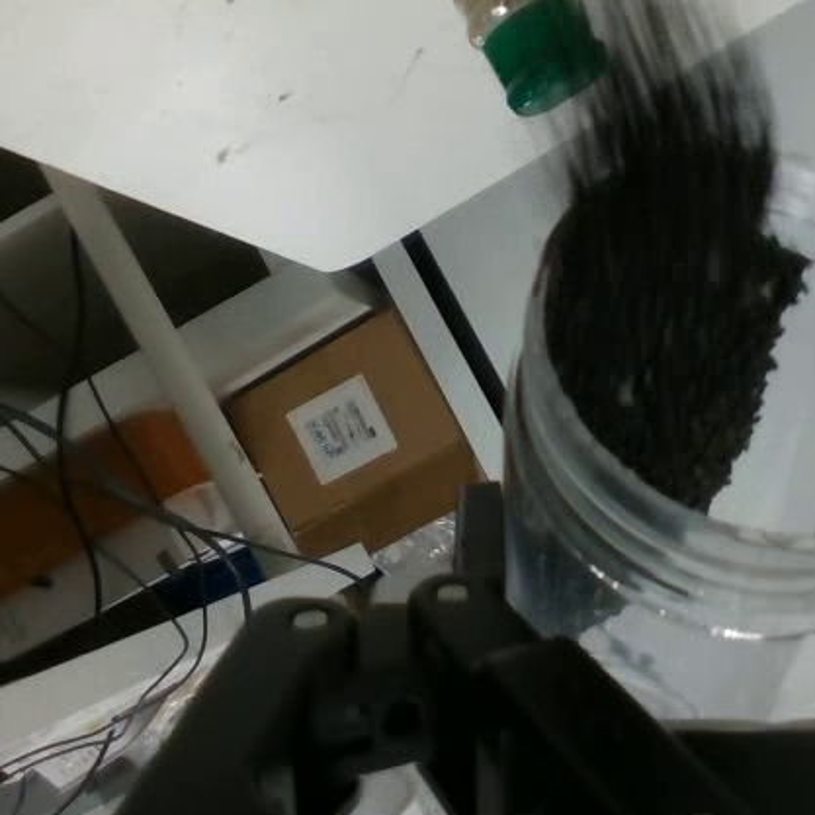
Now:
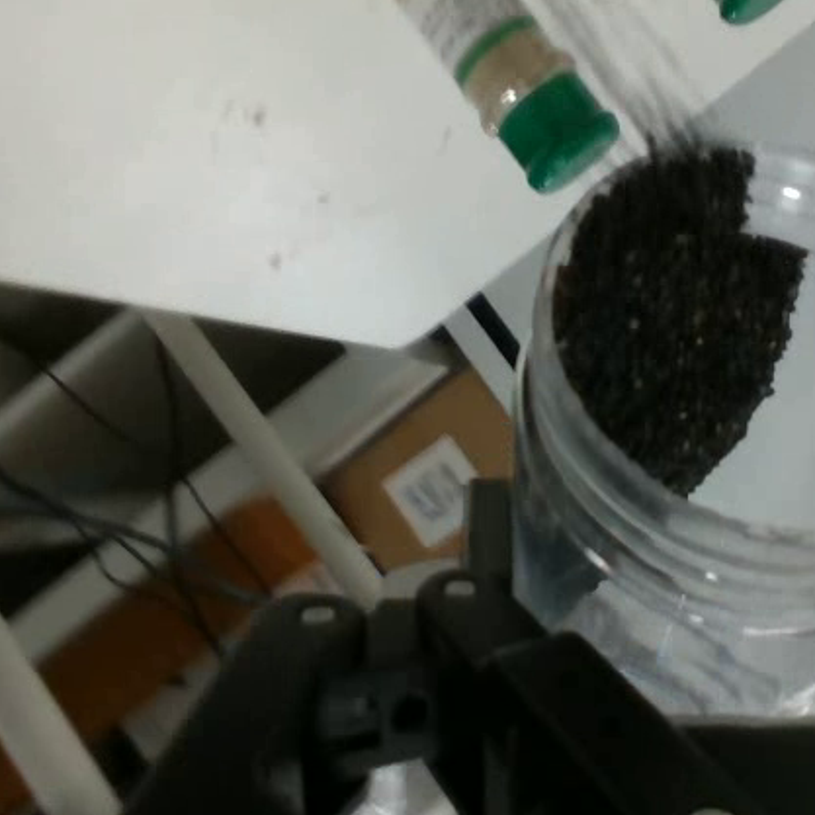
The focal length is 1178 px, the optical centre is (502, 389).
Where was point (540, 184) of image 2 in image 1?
[519, 105]
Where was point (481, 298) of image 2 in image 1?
[418, 236]
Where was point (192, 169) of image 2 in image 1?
[155, 34]
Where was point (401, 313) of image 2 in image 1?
[340, 241]
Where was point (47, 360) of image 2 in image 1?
out of view
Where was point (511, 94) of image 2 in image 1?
[501, 7]
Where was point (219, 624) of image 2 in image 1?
[96, 525]
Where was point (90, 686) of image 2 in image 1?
out of view
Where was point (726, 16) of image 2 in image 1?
out of view
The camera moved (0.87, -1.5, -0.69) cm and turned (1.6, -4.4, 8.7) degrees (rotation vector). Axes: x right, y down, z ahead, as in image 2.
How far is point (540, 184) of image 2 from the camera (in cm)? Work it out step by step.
Same point in image 1: (519, 105)
Lens distortion: small
Corrected for the turn = (519, 105) rotated by (-1.6, 4.4, -8.7) degrees = (568, 133)
Parallax in y = 133 - 184 = -51 px
Pixels from centre = 133 - 389 = -256 px
Depth = (focal length · move down - pixels from centre · move ahead) / parallax = (1178 · (-1.5) - (-256) · (-0.69)) / (-51) = (-1767 - 176.64) / (-51) = -1943.64 / (-51) = 38.1 cm
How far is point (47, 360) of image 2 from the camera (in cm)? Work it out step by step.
Same point in image 1: out of view, so can't triangulate
Depth by eye ≈ 158.3 cm
